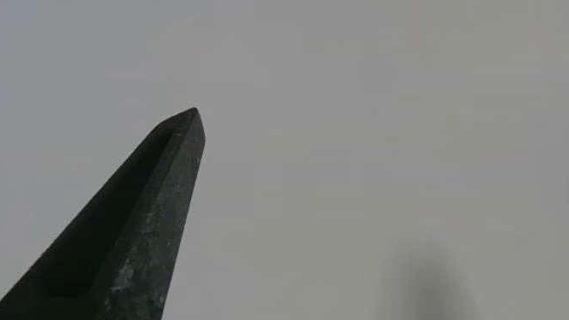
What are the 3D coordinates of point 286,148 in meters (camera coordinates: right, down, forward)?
(0.002, -0.006, 0.252)

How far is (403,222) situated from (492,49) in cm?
11.7

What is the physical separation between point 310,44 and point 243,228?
0.397 ft

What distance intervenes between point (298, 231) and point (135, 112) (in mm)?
116

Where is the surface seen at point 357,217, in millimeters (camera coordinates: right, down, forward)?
(30, 23, 220)

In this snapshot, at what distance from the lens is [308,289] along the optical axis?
0.203 metres

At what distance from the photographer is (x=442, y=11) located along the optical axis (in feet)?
0.986

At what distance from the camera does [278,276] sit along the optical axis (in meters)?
0.209

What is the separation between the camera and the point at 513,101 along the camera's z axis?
0.246 m

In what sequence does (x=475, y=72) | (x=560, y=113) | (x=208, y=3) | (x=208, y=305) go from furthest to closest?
(x=208, y=3), (x=475, y=72), (x=560, y=113), (x=208, y=305)

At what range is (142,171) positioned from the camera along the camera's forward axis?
0.338ft

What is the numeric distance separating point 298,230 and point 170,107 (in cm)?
10.4

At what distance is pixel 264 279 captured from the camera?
8.24 inches

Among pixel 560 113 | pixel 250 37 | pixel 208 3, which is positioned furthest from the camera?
pixel 208 3

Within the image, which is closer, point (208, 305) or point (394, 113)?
point (208, 305)

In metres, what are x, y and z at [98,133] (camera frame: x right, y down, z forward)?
(-0.089, -0.013, 0.281)

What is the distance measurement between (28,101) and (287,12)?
148mm

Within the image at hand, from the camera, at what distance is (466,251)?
0.200 m

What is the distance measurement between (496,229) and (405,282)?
4.2 centimetres

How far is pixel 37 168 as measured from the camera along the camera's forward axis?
272 millimetres

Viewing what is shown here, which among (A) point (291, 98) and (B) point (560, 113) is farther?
(A) point (291, 98)

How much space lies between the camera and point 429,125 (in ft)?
0.805

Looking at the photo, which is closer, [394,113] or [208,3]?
[394,113]
